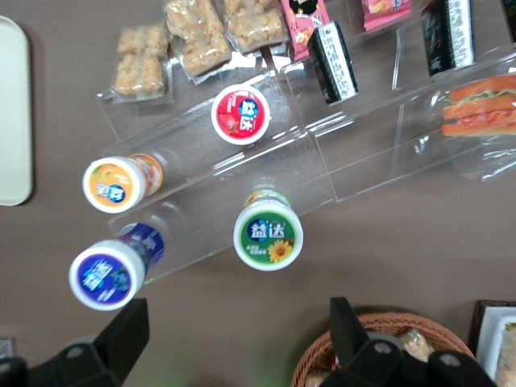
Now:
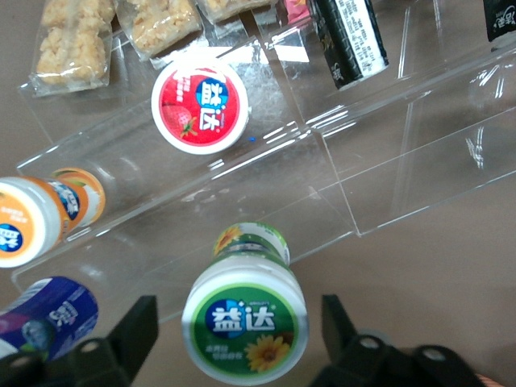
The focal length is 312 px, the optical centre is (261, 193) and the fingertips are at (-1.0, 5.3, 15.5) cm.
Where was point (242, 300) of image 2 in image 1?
[267, 220]
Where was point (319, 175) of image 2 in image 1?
[312, 161]
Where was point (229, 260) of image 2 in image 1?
[259, 201]
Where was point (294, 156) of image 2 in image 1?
[297, 148]
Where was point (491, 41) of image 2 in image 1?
[431, 76]
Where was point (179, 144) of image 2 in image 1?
[226, 138]
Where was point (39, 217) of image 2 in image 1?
[137, 181]
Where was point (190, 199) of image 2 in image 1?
[227, 175]
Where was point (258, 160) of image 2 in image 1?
[274, 150]
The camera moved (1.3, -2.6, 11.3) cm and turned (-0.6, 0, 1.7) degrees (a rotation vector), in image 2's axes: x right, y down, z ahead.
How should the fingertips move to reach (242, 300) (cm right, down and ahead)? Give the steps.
Match in image 1: (267, 220)
Lens distortion: small
Without the rotation = (267, 220) rotated by (0.6, 0, -1.7) degrees = (268, 217)
Parallax in y = 217 - 300 = -83 px
Pixels from centre = 217 - 193 = 24 px
Depth = (focal length * move down - pixels from centre * move ahead) / parallax = (312 * (-2.6) - 24 * 11.3) / (-83) = (-811.2 - 271.2) / (-83) = -1082.4 / (-83) = 13.0 cm
Right of the camera = (x - centre x) * depth / focal length = (242 - 261) * 13.0 / 312 = -0.8 cm
Down from the camera = (y - centre y) * depth / focal length = (300 - 193) * 13.0 / 312 = 4.5 cm
Offset = (right, down, depth) - fingertips = (-0.8, 4.5, 13.0) - (-1.0, 5.3, 15.5) = (0.2, -0.8, -2.5) cm
Is that point where the fingertips would close? maybe
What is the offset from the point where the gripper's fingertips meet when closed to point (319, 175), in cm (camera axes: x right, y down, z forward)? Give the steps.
Match in image 1: (312, 161)
Lens distortion: small
Without the rotation = (312, 161) rotated by (0.6, 0, -1.7) degrees = (311, 156)
Parallax in y = 156 - 175 = -19 px
Pixels from centre = 156 - 193 = -37 px
Depth = (focal length * move down - pixels from centre * move ahead) / parallax = (312 * (-2.6) - (-37) * 11.3) / (-19) = (-811.2 - (-418.1)) / (-19) = -393.1 / (-19) = 20.7 cm
Right of the camera = (x - centre x) * depth / focal length = (319 - 261) * 20.7 / 312 = 3.8 cm
Down from the camera = (y - centre y) * depth / focal length = (175 - 193) * 20.7 / 312 = -1.2 cm
Offset = (right, down, depth) - fingertips = (3.8, -1.2, 20.7) - (-1.0, 5.3, 15.5) = (4.8, -6.5, 5.2) cm
Is that point where the fingertips would close? no
